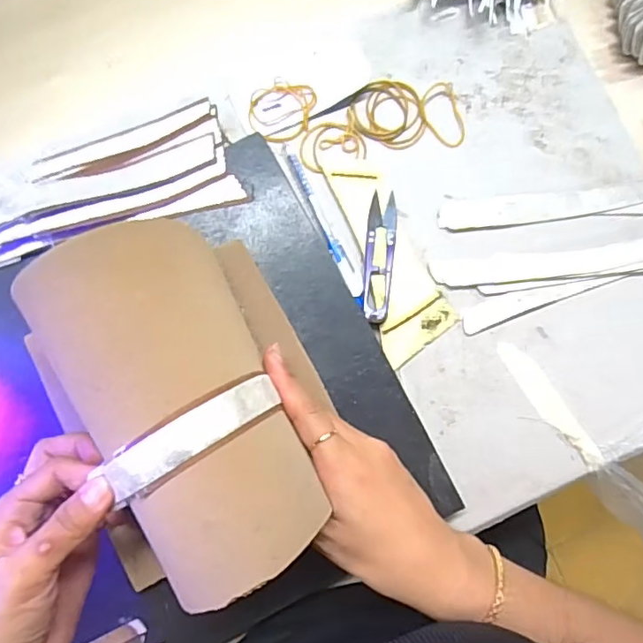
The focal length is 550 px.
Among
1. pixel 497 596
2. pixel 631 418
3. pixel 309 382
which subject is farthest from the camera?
pixel 631 418

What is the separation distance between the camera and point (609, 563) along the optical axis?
1.135 m

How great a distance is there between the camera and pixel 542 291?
0.414m

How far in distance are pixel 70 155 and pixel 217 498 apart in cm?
29.3

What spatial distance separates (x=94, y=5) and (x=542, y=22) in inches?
14.05

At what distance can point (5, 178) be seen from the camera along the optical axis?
1.310ft

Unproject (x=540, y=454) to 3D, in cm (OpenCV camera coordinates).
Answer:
(16.1, 9.8, 40.5)

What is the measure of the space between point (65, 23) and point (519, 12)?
357mm

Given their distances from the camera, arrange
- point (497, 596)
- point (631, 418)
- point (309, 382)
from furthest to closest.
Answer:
point (631, 418) → point (309, 382) → point (497, 596)

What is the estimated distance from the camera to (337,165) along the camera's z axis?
0.421 meters

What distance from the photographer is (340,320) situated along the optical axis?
390mm

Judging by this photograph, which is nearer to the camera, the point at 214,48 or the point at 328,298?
the point at 328,298

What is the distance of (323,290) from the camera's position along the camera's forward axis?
392mm

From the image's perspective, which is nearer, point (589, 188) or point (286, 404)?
point (286, 404)

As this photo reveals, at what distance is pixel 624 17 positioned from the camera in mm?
428

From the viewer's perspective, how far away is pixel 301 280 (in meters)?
0.392

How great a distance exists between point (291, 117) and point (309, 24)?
82mm

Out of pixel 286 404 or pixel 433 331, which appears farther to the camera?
pixel 433 331

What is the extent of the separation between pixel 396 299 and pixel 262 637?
0.252 meters

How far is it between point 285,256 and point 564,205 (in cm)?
21.6

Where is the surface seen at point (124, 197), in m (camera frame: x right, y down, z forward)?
(-0.135, -0.085, 0.377)

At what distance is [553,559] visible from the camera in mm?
1110

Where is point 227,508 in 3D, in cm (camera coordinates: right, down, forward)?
(-4.2, 8.4, 24.7)
